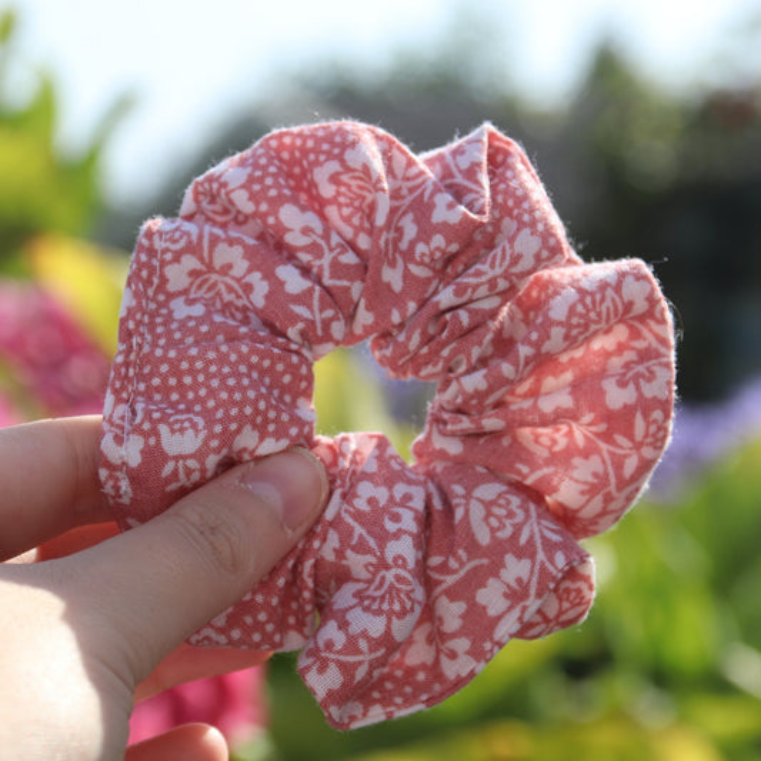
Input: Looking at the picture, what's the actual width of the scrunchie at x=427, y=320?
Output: 105 millimetres
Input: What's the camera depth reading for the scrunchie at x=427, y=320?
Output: 269 millimetres
